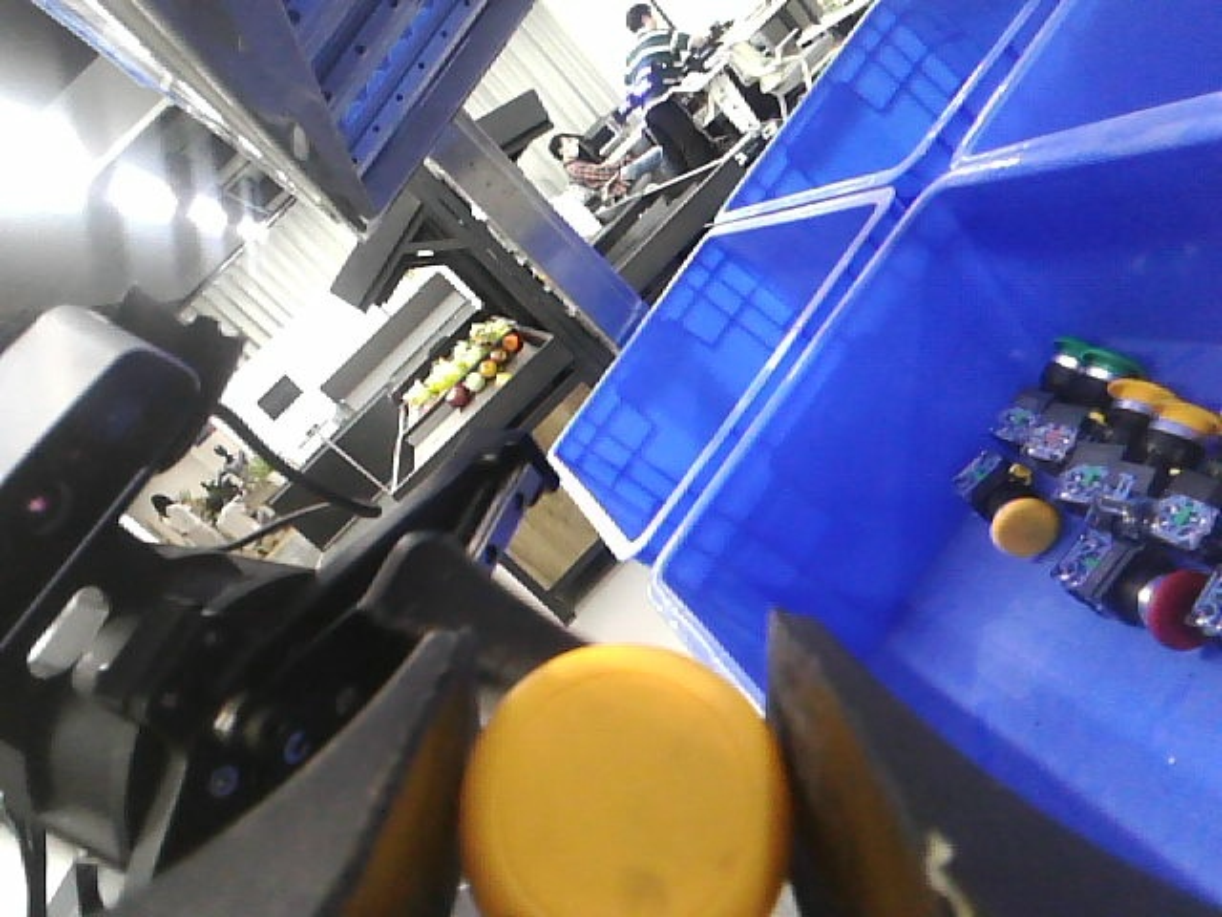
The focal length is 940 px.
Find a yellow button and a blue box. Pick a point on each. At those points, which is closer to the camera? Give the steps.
Yellow button: at (625, 793), depth ~ 10.0 cm
Blue box: at (642, 447), depth ~ 103.2 cm
Compare the depths: 10.0 < 103.2
Closer to the camera: yellow button
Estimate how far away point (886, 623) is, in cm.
63.5
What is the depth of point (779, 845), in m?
0.098
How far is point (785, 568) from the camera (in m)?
0.617
